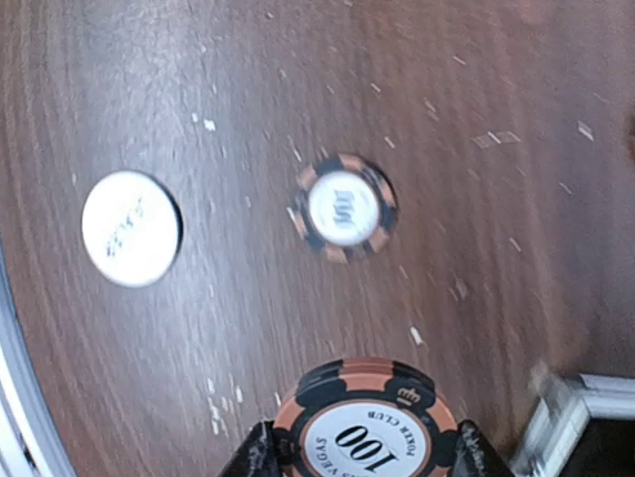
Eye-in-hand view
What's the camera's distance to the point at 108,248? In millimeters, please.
178 mm
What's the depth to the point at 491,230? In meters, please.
0.172 m
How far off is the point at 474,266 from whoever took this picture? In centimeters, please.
17.5 cm
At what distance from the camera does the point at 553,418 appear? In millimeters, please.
169 mm
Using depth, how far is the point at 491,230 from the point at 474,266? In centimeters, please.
1.7 cm
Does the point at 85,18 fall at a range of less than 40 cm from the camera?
Yes
